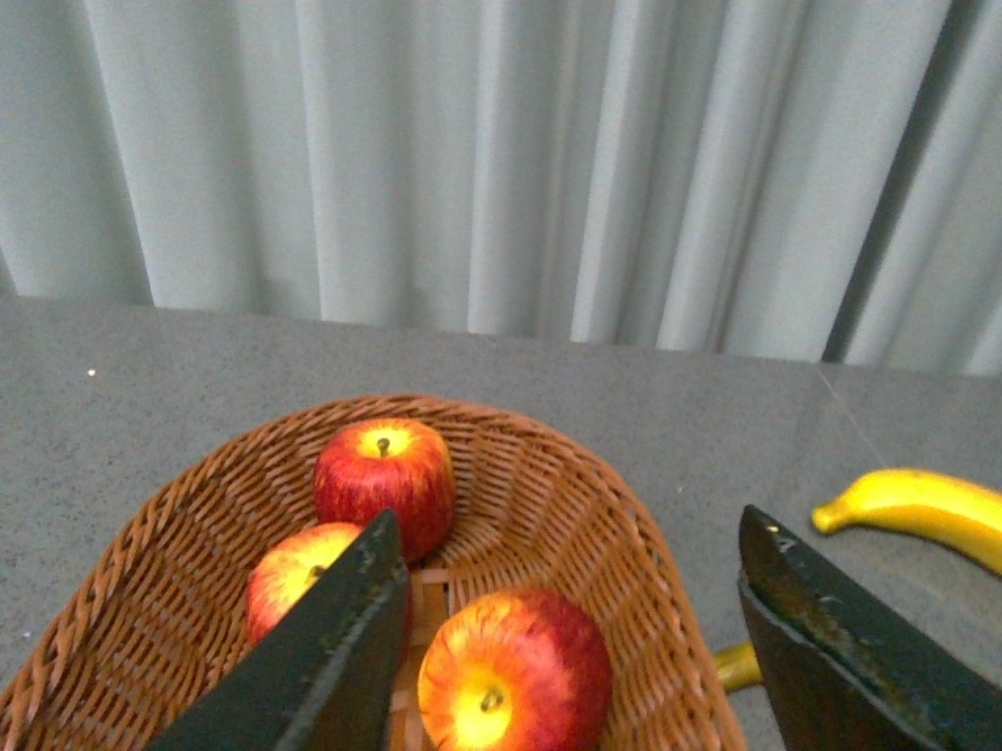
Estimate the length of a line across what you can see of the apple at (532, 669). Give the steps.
Physical span ≈ 6.9 cm
Edges: (420, 669), (611, 669)
Span in the image = 611 - 420 = 191 px
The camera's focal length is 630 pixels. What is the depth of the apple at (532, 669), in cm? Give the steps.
Depth = focal length · physical span / span in the image = 630 · 6.9 / 191 = 22.8 cm
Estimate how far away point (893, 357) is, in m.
0.614
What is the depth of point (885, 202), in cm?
54.0
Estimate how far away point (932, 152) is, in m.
0.503
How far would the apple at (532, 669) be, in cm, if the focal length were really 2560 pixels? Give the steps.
Depth = focal length · physical span / span in the image = 2560 · 6.9 / 191 = 92.5 cm
